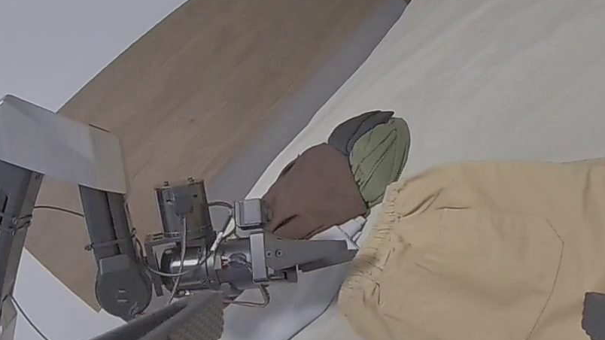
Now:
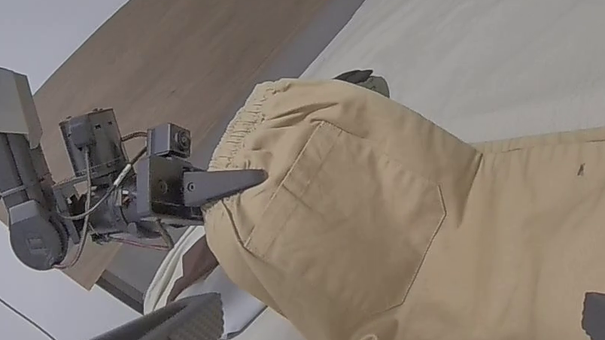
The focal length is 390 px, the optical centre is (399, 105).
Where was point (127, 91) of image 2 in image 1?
[146, 117]
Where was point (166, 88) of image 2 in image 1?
[186, 116]
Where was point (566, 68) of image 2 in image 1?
[589, 124]
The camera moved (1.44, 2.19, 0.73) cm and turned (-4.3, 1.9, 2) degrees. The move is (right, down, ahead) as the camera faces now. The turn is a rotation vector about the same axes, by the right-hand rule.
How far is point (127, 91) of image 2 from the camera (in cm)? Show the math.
Match in image 1: (146, 117)
Lens distortion: too large to triangulate
Depth ≈ 84.7 cm
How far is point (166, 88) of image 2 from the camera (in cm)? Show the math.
Match in image 1: (186, 116)
Lens distortion: too large to triangulate
Depth ≈ 90.8 cm
